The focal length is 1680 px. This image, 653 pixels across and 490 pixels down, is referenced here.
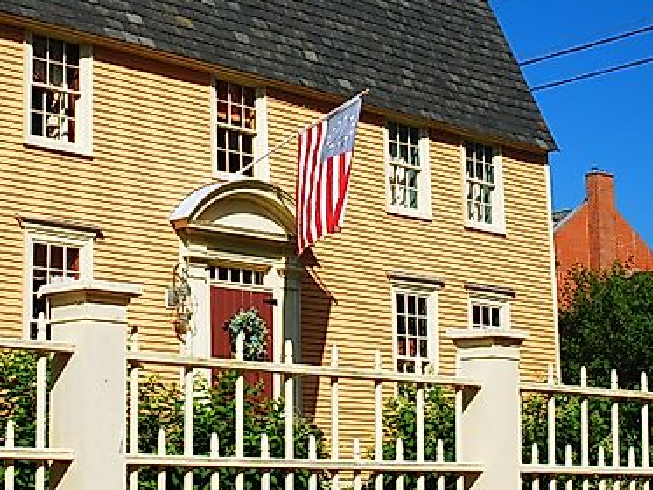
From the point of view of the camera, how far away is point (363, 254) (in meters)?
24.1

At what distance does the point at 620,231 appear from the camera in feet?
188

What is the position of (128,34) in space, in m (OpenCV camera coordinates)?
(-2.45, -2.61, 20.73)

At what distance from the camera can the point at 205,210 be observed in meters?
21.5

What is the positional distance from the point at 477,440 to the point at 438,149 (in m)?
16.9

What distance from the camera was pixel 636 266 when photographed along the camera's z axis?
193 feet

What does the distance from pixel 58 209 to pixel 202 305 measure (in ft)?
8.29

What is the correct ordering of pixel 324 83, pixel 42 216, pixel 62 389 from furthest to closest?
pixel 324 83 > pixel 42 216 > pixel 62 389

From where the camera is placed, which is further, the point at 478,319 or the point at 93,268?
the point at 478,319

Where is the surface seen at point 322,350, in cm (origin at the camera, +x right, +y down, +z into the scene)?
(-5, 146, 2341)

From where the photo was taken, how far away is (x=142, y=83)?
2113cm

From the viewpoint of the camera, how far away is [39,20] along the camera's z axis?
1957cm

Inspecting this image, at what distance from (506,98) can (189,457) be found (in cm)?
2061

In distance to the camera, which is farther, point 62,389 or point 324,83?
point 324,83

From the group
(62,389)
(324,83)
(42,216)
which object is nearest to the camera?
(62,389)

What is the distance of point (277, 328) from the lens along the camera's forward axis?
22.5m

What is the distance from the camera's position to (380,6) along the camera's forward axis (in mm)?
26319

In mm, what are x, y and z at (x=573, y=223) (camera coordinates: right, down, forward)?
(8261, -741, 56815)

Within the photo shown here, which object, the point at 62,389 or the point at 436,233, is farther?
the point at 436,233

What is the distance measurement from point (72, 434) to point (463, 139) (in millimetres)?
19470

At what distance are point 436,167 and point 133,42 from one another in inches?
257

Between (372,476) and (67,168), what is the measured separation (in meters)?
12.1

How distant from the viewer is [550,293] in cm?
2780
